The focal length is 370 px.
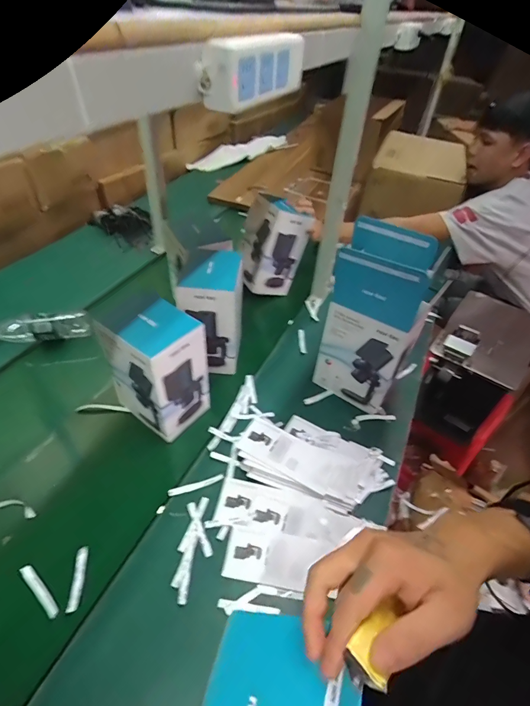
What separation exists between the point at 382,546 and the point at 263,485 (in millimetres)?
403

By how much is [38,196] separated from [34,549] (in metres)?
1.012

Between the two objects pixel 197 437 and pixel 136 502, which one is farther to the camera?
pixel 197 437

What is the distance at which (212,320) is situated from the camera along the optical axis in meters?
0.734

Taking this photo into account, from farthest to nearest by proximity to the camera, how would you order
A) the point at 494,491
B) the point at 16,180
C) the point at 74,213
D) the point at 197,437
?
the point at 494,491 → the point at 74,213 → the point at 16,180 → the point at 197,437

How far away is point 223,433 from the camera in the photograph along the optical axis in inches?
28.42

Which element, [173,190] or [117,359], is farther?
[173,190]

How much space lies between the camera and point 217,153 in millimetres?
1758

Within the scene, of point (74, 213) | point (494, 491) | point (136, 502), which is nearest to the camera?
point (136, 502)

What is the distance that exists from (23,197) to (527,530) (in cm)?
137.9

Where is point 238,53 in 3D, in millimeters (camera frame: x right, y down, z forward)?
(-23, -258, 315)

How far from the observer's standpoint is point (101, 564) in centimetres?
65.3

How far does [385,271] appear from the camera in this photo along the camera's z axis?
552mm

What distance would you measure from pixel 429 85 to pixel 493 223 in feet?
3.786

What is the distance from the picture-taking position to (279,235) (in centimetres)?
93.9

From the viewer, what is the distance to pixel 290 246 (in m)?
0.975

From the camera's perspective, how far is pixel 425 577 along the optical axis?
0.245 m

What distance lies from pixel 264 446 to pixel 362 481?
190 mm

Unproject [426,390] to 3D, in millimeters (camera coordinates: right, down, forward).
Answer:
(476, 111, 1080)

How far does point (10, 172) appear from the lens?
105.3 centimetres

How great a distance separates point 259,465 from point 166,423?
0.612ft

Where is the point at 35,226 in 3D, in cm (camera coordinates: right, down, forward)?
(-73.4, -40.4, 116.9)

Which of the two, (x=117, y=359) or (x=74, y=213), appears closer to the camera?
(x=117, y=359)
